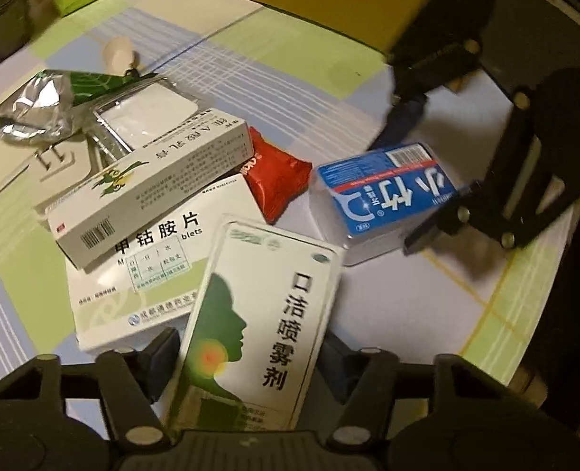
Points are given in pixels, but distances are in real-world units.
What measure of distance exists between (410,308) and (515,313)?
0.251 ft

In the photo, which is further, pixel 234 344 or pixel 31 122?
pixel 31 122

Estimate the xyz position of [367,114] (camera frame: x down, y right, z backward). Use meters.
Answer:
(-0.096, 0.063, -0.268)

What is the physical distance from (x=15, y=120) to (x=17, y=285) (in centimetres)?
16.1

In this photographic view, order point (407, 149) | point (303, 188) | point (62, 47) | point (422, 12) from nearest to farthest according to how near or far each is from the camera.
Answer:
1. point (422, 12)
2. point (407, 149)
3. point (303, 188)
4. point (62, 47)

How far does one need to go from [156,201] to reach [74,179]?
0.080m

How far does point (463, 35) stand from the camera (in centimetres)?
14.6

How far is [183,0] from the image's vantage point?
1.238ft

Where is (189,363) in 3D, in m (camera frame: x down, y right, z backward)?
(0.049, -0.038, -0.125)

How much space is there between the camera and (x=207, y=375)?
124 millimetres

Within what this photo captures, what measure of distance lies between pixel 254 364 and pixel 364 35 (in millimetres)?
320

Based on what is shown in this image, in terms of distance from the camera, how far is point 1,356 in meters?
0.171

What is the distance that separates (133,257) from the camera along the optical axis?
180 millimetres

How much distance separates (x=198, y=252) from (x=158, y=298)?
32 mm

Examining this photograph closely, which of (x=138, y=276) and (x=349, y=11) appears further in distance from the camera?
(x=349, y=11)

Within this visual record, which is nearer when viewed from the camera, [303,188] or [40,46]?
[303,188]

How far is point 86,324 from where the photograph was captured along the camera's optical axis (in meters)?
0.161

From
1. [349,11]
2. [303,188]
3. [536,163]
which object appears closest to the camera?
[536,163]

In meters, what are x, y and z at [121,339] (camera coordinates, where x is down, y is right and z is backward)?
(0.054, -0.085, -0.161)

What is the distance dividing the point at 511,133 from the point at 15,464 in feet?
0.644

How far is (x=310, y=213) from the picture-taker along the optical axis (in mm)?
224

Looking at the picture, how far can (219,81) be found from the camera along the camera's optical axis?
29.0 cm

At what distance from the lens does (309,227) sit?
0.219 m
